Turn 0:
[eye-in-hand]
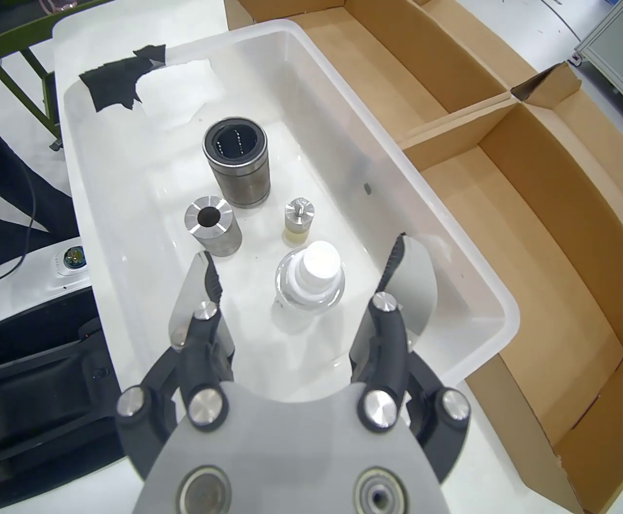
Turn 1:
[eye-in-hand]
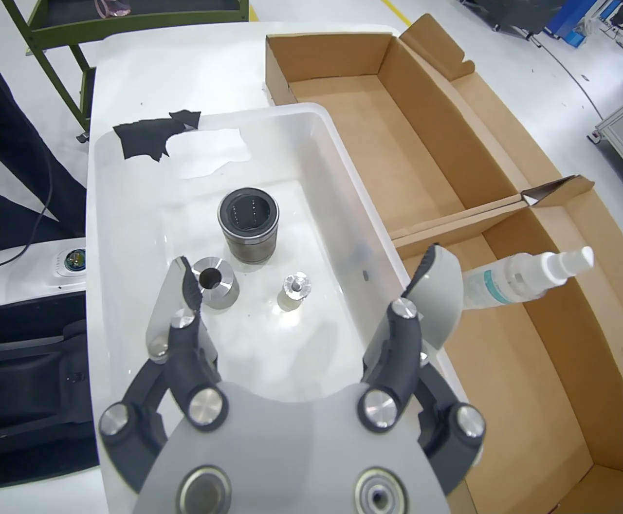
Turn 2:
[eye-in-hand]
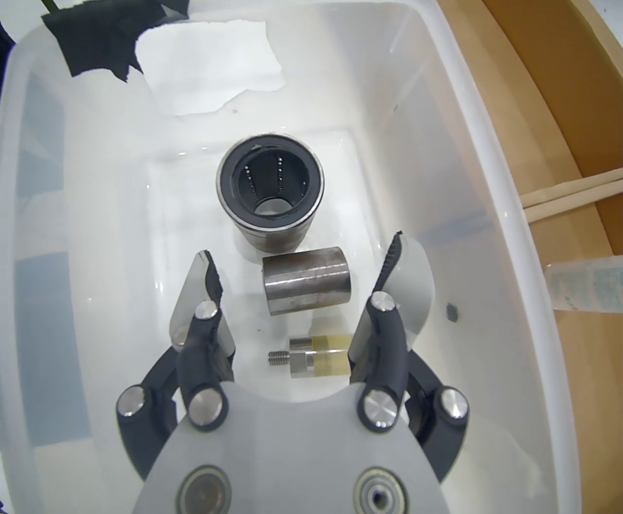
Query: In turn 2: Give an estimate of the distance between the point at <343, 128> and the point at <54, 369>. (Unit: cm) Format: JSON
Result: {"answer_cm": 28}
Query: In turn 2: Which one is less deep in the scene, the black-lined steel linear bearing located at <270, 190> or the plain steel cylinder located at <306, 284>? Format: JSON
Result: {"answer": "plain steel cylinder"}
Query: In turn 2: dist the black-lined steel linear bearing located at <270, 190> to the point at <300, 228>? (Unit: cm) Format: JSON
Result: {"answer_cm": 5}
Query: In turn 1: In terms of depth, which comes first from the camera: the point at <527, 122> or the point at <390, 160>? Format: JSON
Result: {"answer": "point at <390, 160>"}
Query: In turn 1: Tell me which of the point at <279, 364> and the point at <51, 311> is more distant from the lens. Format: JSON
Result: {"answer": "point at <51, 311>"}
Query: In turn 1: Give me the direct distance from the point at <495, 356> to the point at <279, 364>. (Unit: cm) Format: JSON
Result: {"answer_cm": 24}
